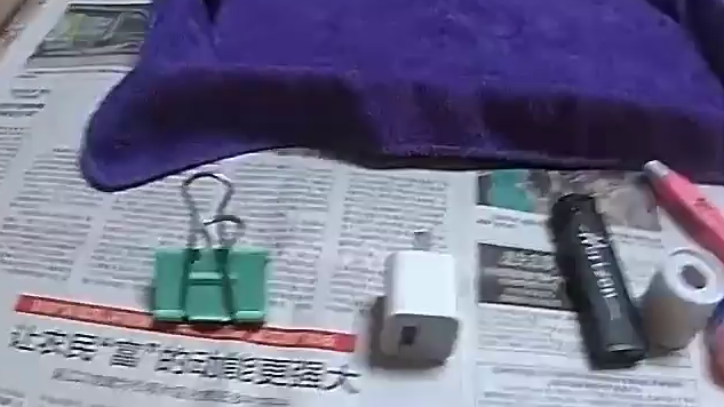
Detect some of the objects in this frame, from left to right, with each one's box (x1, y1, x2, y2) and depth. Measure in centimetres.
green binder clip: [152, 170, 269, 326]; 24.5 cm
white power adapter: [376, 237, 459, 367]; 23.7 cm
black lighter: [549, 193, 647, 368]; 26.0 cm

